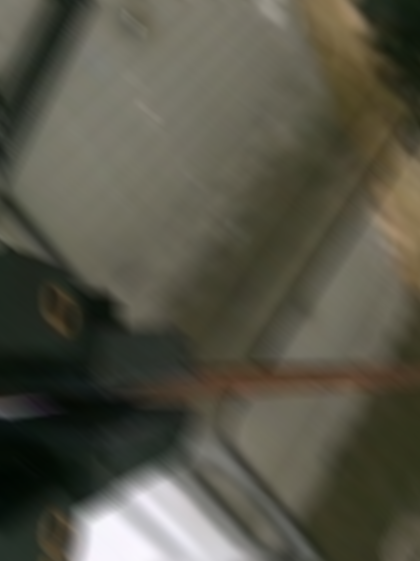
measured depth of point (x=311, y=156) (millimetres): 244
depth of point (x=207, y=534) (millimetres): 281
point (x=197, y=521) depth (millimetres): 276
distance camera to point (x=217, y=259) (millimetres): 219
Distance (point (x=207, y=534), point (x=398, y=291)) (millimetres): 230
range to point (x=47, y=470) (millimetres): 73
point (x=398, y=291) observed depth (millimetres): 415
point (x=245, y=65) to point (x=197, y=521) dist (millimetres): 236
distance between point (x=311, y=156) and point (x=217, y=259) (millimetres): 65
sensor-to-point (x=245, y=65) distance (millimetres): 297
